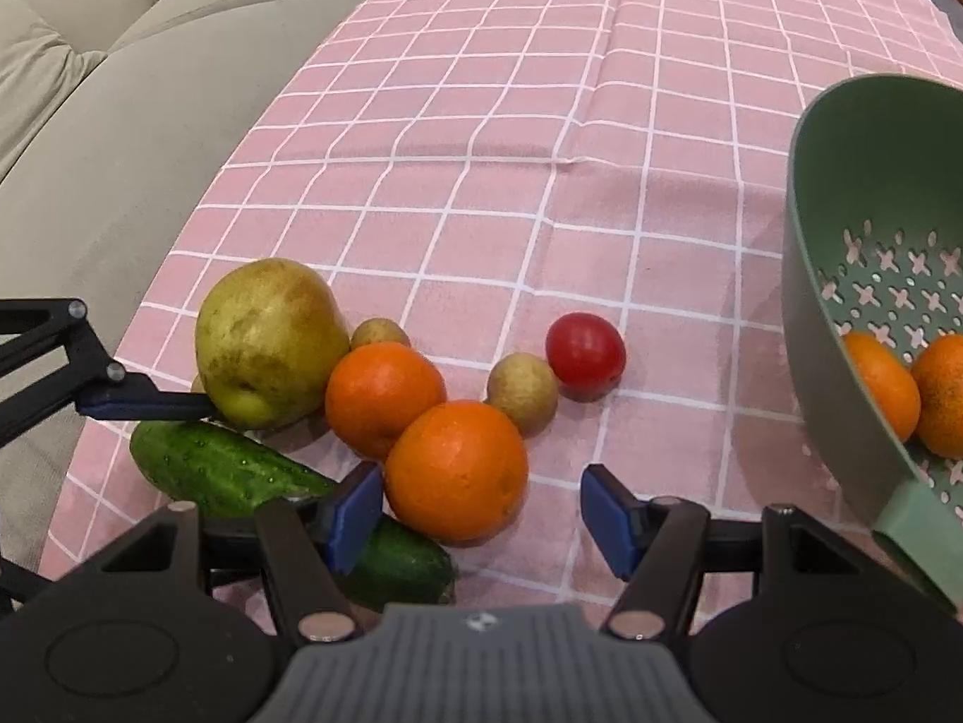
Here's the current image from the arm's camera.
Where along the depth axis is the pear, counting from the camera?
[A] 0.09m
[B] 0.17m
[C] 0.31m
[D] 0.05m
Answer: B
What's the camera depth reading for the green colander?
[A] 0.09m
[B] 0.17m
[C] 0.05m
[D] 0.03m
Answer: B
Could you tell me whether the red fruit would fit into a gap 0.017m wide?
[A] No
[B] Yes
Answer: A
the red fruit vs the pink checked tablecloth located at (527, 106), which is further away
[A] the red fruit
[B] the pink checked tablecloth
Answer: B
